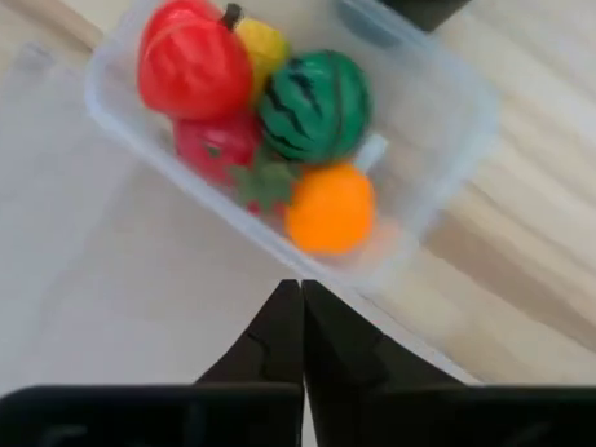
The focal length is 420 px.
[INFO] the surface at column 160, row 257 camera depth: 26.9 cm
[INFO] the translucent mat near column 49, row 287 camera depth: 26.5 cm
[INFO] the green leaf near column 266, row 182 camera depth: 21.4 cm
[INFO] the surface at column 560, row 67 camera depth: 29.2 cm
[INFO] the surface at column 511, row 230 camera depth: 28.2 cm
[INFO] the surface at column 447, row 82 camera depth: 28.7 cm
